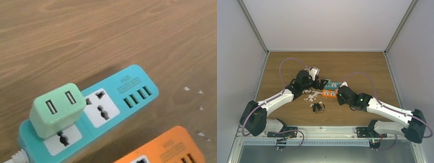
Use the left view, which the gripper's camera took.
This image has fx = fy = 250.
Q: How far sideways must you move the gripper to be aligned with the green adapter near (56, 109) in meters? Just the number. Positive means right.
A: -0.040
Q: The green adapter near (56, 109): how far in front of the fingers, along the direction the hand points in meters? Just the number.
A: 0.090
